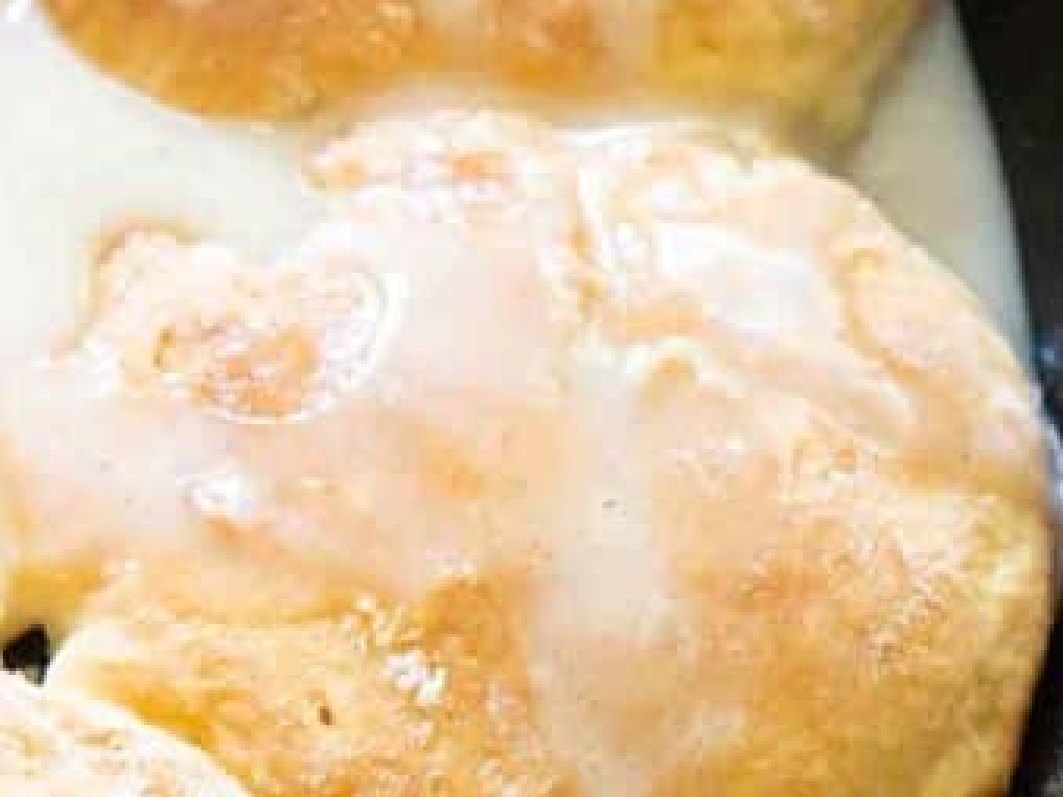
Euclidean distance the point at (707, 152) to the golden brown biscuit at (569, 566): 0.043 m.
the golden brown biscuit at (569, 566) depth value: 0.356 m.
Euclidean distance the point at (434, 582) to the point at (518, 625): 0.006 m.
